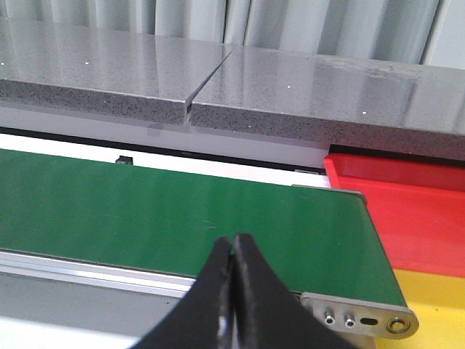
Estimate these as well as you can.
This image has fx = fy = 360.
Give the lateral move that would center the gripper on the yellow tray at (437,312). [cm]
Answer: Right by 18.6 cm.
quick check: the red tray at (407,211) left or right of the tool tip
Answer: Right.
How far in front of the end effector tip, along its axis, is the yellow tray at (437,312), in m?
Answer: 0.167 m.
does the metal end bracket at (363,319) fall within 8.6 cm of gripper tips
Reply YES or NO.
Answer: NO.
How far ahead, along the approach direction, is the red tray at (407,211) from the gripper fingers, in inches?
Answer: 13.4 in.
